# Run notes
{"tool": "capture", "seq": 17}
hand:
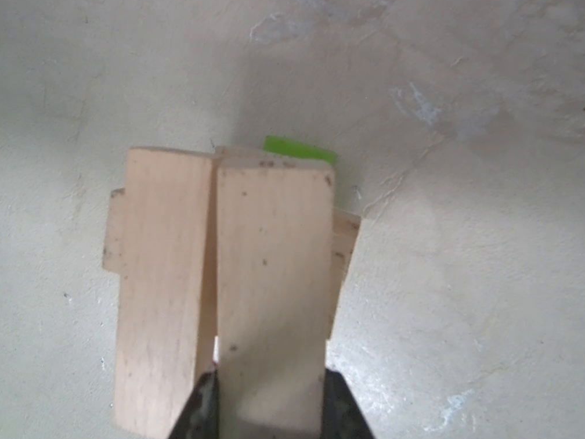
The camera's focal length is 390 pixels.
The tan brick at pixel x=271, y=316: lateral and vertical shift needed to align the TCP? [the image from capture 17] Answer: right by 1 millimeter; up by 23 millimeters
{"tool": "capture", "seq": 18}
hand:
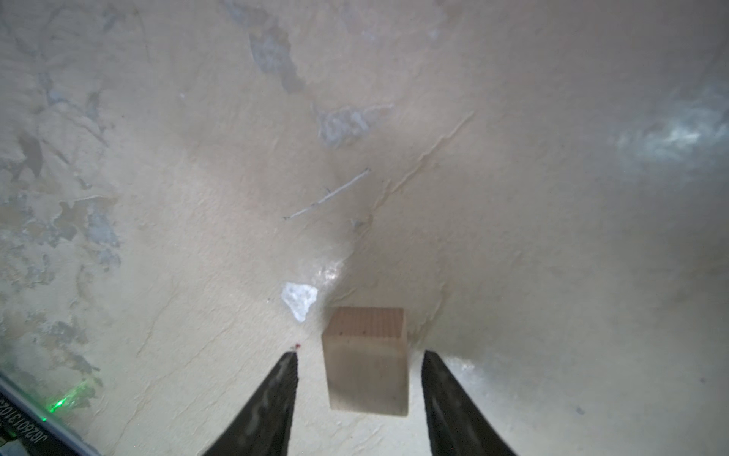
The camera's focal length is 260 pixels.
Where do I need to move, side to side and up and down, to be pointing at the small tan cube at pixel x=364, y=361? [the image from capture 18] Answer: right by 3 millimeters; up by 4 millimeters
